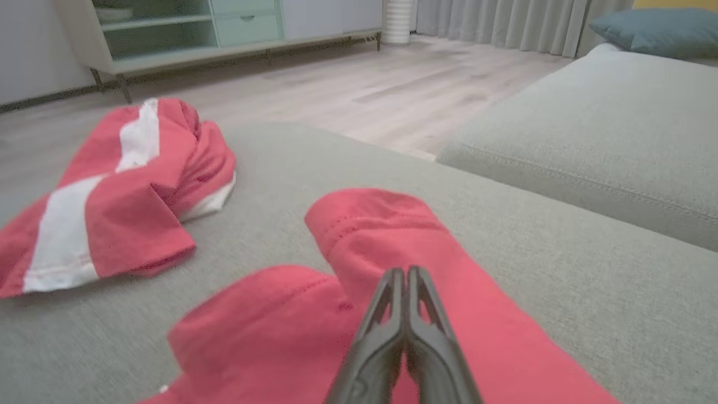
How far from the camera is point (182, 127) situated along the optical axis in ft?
1.323

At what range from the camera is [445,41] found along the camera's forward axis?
3646 mm

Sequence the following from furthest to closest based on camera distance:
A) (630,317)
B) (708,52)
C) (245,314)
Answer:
(708,52)
(630,317)
(245,314)

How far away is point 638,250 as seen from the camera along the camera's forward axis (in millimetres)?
251

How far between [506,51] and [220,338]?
369.9 cm

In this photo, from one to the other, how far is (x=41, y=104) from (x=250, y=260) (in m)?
2.288

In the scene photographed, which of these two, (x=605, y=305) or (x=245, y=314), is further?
(x=605, y=305)

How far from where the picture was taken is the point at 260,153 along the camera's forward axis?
0.422m

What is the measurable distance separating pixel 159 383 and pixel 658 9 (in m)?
1.894

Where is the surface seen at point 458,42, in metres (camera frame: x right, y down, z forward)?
(0.984, -1.556, 3.663)

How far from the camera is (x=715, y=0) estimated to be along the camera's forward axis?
5.893ft

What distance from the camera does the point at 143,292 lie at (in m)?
0.235

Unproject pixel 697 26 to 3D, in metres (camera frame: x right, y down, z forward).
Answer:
(1.141, -0.605, 1.145)

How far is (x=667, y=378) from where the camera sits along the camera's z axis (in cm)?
15.0

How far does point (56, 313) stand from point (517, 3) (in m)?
3.872

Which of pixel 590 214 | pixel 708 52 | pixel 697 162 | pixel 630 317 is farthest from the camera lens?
pixel 708 52

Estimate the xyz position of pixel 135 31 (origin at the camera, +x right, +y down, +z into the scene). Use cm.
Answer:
(-106.8, -81.4, 195.2)

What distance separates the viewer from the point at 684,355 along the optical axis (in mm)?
161

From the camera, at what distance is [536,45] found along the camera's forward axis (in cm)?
326.4

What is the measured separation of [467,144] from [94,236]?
471 mm

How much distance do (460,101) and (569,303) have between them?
184.8 cm

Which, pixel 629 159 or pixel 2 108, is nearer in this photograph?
pixel 629 159
